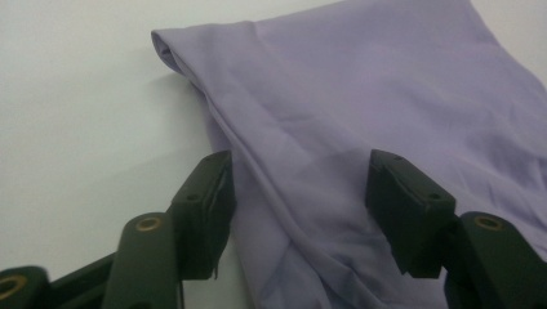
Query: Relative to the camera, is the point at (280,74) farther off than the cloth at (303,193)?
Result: yes
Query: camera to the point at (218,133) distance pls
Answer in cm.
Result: approximately 12 centimetres
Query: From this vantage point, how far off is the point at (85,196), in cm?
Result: approximately 11 centimetres
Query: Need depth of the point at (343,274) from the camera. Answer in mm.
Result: approximately 88 millimetres
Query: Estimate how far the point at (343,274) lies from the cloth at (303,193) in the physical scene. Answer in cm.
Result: approximately 3 centimetres
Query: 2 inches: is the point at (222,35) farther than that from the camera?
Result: yes
